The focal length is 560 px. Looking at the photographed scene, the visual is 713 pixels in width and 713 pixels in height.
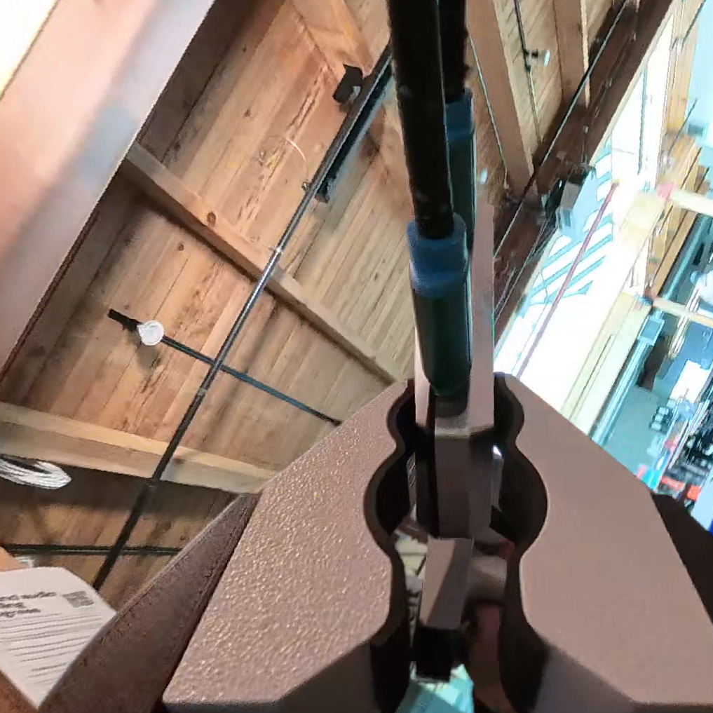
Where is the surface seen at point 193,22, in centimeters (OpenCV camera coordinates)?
(-40.0, -84.7, 172.2)

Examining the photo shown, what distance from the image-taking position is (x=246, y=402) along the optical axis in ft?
13.048

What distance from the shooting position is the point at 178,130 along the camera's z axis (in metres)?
3.013

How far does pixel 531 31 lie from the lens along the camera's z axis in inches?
206.15

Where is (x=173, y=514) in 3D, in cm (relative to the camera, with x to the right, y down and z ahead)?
(-115.2, 107.4, 382.2)

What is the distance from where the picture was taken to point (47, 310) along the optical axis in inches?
110.42

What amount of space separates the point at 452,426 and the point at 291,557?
1.66 inches

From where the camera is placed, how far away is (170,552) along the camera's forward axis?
3.858 metres

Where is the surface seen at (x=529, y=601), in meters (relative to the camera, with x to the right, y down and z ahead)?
(0.023, 0.033, 0.068)

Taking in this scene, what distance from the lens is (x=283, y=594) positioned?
7.5cm

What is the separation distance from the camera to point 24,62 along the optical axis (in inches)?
74.99

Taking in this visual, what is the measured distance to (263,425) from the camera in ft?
13.791

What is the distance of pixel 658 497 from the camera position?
83 mm

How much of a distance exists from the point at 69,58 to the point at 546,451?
2080 millimetres
